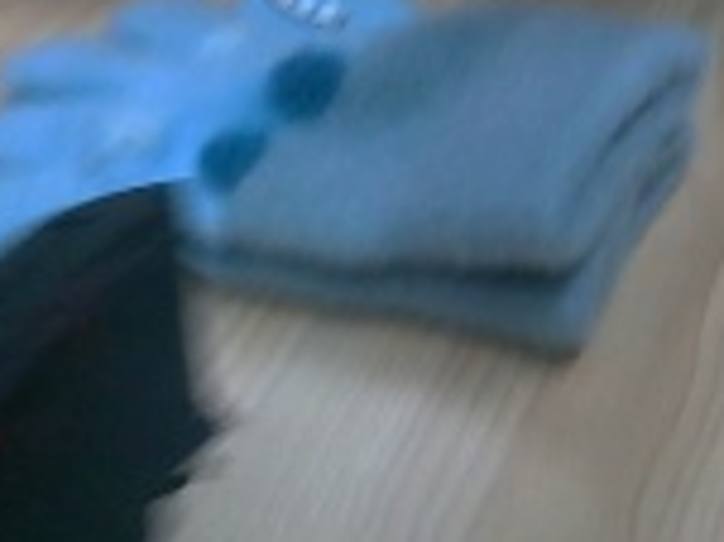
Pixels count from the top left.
Query: Would the spot at pixel column 716, row 50 be more than 0.41 metres from the camera in this shot?
[A] No
[B] Yes
Result: A
Query: Given 0.1 metres, is the spot at pixel column 117, row 93 nearer the camera than that?
[A] Yes
[B] No
Result: B
Query: How far are the spot at pixel column 702, row 371 and the spot at pixel column 721, row 7 from each other?
[A] 0.100 metres
[B] 0.061 metres
[C] 0.038 metres
Result: A
